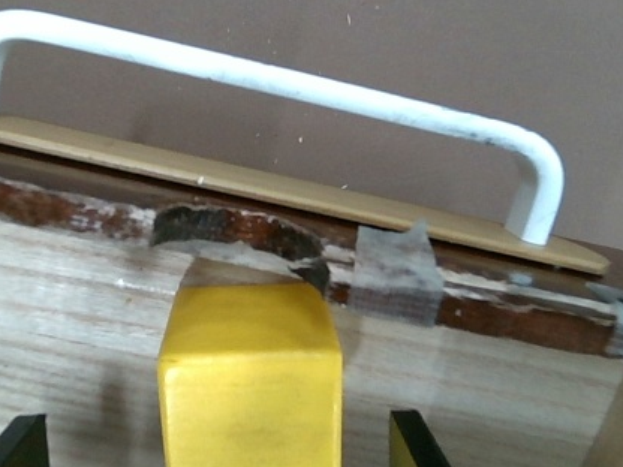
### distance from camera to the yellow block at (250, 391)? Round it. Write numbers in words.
Fifteen centimetres

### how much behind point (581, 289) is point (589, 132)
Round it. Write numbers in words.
Seventeen centimetres

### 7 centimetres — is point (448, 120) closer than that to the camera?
No

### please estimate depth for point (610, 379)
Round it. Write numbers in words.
Twenty-two centimetres

